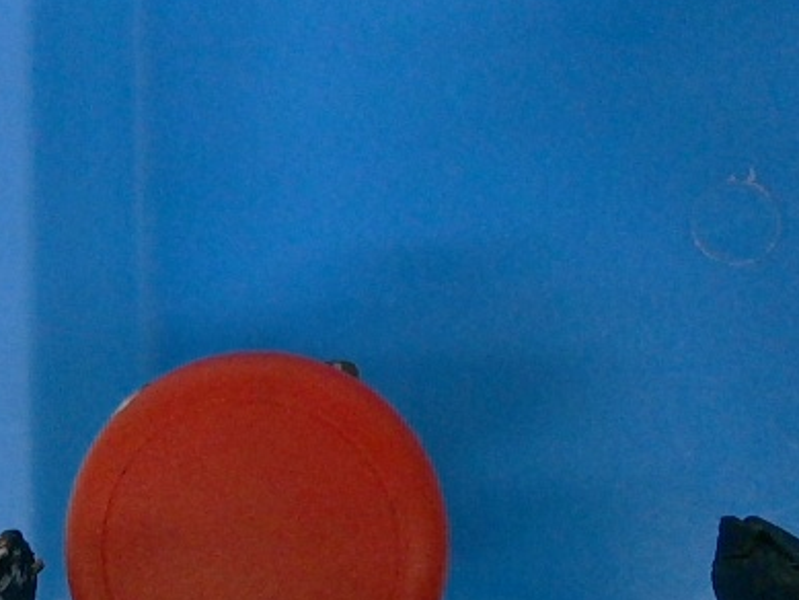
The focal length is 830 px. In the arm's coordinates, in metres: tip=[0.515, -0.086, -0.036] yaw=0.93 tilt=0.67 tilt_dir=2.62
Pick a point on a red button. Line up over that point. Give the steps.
Red button: at (257, 545)
Going straight down, the gripper lands at: (379, 552)
Gap right in the picture ≈ -0.012 m
Gap up in the picture ≈ 0.002 m
Picture right, in the arm's axes = (cos(yaw), sin(yaw)) = (cos(0.93), sin(0.93)) = (0.598, 0.802)
Picture up, in the arm's axes = (-sin(yaw), cos(yaw)) = (-0.802, 0.598)
Move = gap right * picture right + gap up * picture up = -0.012 * (0.598, 0.802) + 0.002 * (-0.802, 0.598) = (-0.009, -0.008) m
Target = tip + move = (0.515, -0.086) + (-0.009, -0.008) = (0.506, -0.094) m
Distance to move = sqrt((-0.009)^2 + (-0.008)^2) = 0.012 m
Lined up already (within 0.02 m)? 0.012 < 0.02, so yes
